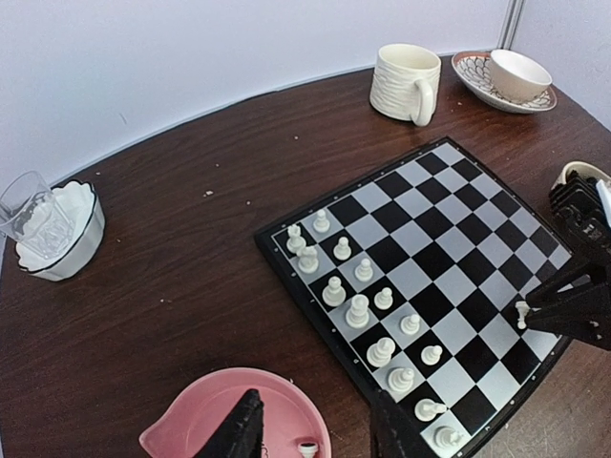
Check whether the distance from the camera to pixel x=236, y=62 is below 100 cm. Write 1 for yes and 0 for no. 1
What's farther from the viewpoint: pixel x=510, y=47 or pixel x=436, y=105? pixel x=510, y=47
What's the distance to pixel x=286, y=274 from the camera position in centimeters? 28.9 cm
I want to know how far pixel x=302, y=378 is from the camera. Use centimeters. 25.2 cm
